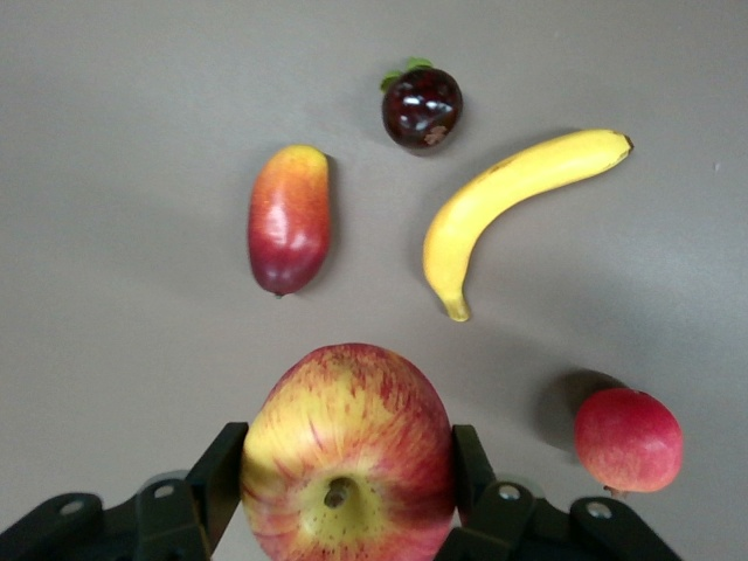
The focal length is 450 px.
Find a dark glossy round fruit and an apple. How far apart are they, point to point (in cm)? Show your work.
Dark glossy round fruit: pixel (422, 104), depth ≈ 32.4 cm
Apple: pixel (348, 476), depth ≈ 13.2 cm
Gap in the image plane ≈ 19.0 cm
Depth gap = 32.4 − 13.2 = 19.2 cm
Straight-line distance = √(gap in the image plane² + depth gap²) = √(19.0² + 19.2²) = 27.0 cm
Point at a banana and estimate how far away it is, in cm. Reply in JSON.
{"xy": [556, 163], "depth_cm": 33.1}
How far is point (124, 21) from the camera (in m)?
0.39
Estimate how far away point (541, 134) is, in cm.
36.5
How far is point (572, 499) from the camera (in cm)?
41.2
